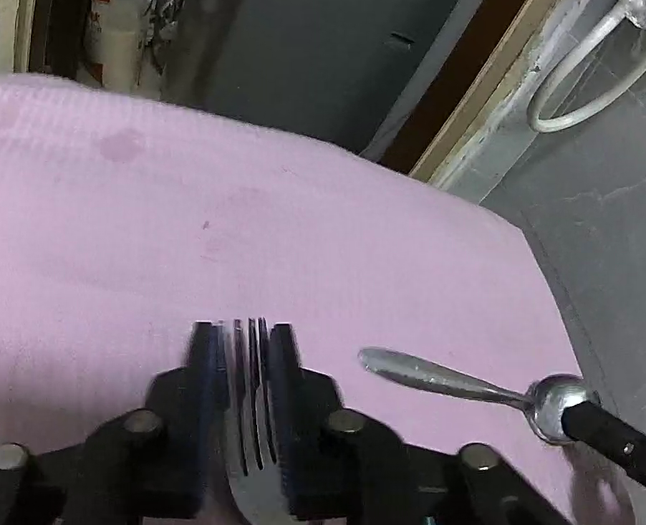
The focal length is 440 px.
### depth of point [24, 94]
The estimated depth of point [24, 94] from the camera is 0.133 m.

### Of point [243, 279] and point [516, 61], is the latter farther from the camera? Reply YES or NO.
YES

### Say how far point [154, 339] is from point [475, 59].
In the real scene, point [154, 339] and point [475, 59] are separated by 0.717 m, point to point.

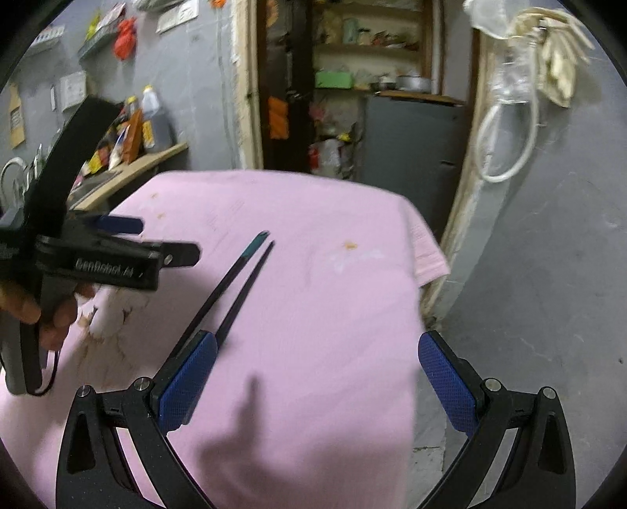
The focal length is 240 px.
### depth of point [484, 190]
The estimated depth of point [484, 190] from the camera is 0.579 m.

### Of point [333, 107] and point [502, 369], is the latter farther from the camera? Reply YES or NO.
NO

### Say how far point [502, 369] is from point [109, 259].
In the real scene, point [502, 369] and point [109, 259] are separated by 0.761 m, point to point.

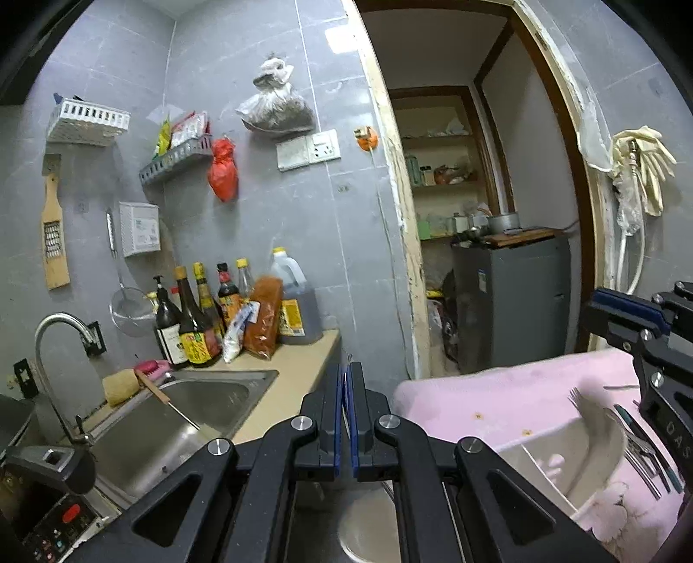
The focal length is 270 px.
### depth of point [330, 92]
The estimated depth of point [330, 92] from the camera is 0.574 m.

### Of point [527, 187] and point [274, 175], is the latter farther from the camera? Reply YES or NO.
NO

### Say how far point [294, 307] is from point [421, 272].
In the real scene, point [294, 307] and point [421, 272] are separated by 0.349 m, point to point.

